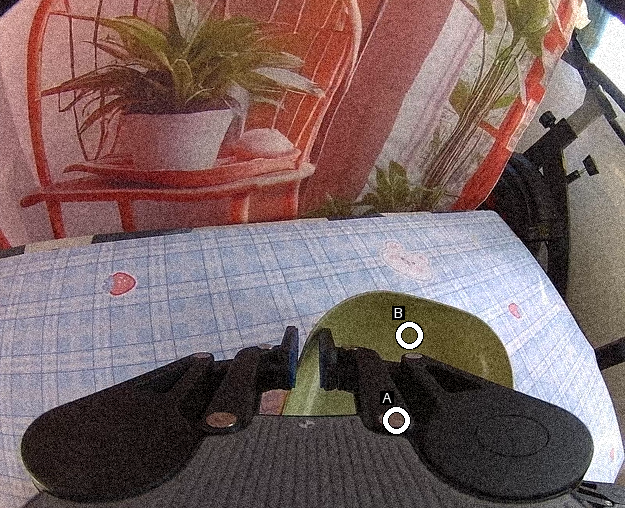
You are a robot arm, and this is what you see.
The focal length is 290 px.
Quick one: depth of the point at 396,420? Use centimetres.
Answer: about 5.8 cm
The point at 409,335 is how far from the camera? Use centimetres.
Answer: about 19.2 cm
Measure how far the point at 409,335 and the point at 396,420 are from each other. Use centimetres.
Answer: about 14.4 cm
